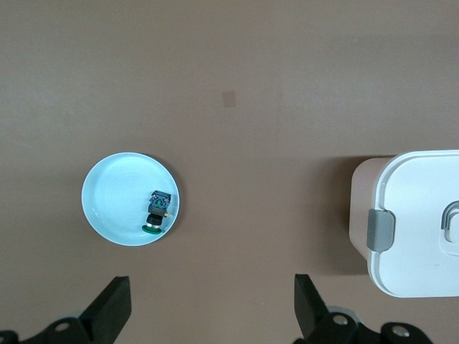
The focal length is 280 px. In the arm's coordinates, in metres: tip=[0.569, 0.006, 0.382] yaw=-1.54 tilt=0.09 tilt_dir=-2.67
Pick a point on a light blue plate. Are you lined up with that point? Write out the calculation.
Light blue plate: at (118, 186)
Where the gripper would land: (219, 173)
Gap right in the image: about -0.196 m
Gap up in the image: about -0.020 m
Image right, in the arm's axes = (cos(yaw), sin(yaw)) = (cos(-1.54), sin(-1.54)) = (0.031, -1.000)
Image up, in the arm's axes = (-sin(yaw), cos(yaw)) = (1.000, 0.031)
Move = gap right * image right + gap up * image up = -0.196 * (0.031, -1.000) + (-0.020) * (1.000, 0.031) = (-0.026, 0.195) m
Target = tip + move = (0.569, 0.006) + (-0.026, 0.195) = (0.543, 0.201) m
Distance to move = sqrt((-0.026)^2 + 0.195^2) = 0.197 m
Lined up (within 0.02 m)? 0.197 >= 0.02, so no
